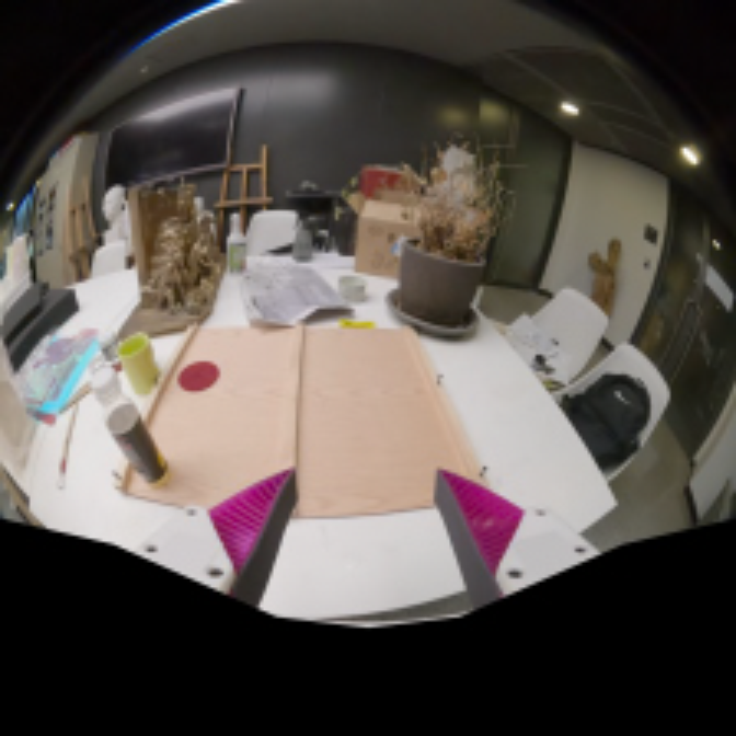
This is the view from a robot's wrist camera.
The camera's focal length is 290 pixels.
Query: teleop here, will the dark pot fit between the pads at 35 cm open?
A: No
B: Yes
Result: B
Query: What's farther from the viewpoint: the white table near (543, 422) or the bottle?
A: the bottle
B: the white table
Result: B
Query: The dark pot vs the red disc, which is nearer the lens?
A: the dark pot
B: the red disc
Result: B
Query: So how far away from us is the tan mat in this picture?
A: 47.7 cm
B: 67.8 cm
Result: A
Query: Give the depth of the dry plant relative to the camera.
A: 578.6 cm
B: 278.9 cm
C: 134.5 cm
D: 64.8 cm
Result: D
